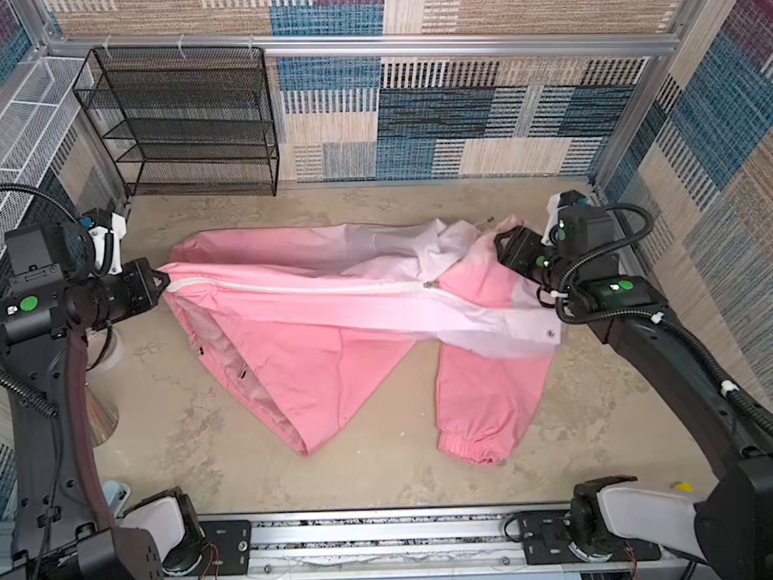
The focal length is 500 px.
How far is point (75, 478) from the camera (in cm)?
40.3
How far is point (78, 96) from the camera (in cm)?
87.5
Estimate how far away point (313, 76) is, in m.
1.044
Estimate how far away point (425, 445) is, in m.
0.840
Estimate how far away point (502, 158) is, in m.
1.220
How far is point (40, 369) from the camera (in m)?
0.443
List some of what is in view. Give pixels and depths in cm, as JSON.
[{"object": "black wire shelf rack", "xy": [176, 121], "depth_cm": 111.9}]
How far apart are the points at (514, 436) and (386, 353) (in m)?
0.255
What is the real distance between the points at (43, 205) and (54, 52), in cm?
28.9
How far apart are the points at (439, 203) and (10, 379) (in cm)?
93.2
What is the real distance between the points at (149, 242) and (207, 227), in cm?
13.4
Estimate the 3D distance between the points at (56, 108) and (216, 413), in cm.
58.3
